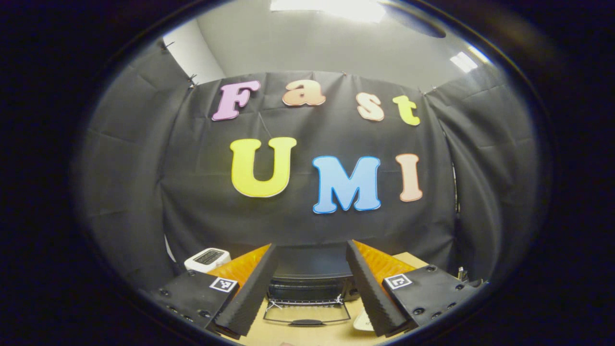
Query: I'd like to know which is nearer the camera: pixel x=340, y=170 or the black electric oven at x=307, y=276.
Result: The black electric oven at x=307, y=276
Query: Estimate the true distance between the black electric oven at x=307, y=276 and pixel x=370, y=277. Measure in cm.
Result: 40.4 centimeters
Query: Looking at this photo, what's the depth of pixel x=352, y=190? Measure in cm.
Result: 74.0 centimeters
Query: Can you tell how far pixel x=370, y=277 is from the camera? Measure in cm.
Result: 7.3 centimeters
